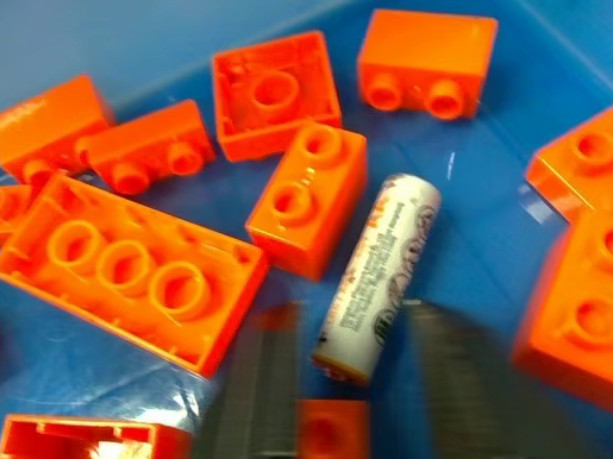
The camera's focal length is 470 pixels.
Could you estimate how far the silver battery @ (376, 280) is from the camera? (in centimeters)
11 cm.
